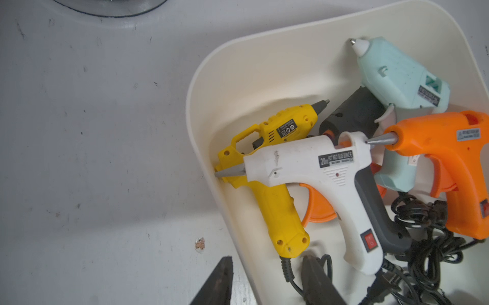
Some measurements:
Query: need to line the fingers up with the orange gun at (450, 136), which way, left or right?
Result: Right
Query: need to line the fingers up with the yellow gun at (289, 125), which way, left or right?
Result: Right
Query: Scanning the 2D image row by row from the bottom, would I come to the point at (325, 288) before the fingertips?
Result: Yes
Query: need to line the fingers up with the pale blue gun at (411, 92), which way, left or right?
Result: Right
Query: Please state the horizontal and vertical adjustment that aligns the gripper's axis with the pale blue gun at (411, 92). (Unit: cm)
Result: 14.4cm right, then 6.7cm up
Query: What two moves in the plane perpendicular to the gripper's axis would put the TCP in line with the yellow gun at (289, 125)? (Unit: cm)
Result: 3.5cm right, then 4.2cm up
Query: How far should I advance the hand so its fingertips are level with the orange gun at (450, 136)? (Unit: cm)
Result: 6.1cm
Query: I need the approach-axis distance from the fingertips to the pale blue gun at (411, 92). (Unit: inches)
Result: 3.9in
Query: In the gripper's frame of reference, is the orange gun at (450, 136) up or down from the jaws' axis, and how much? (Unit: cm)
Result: 4.3cm up
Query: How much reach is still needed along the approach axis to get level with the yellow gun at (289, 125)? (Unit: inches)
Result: 3.4in
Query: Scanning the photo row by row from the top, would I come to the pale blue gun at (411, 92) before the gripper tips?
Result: Yes
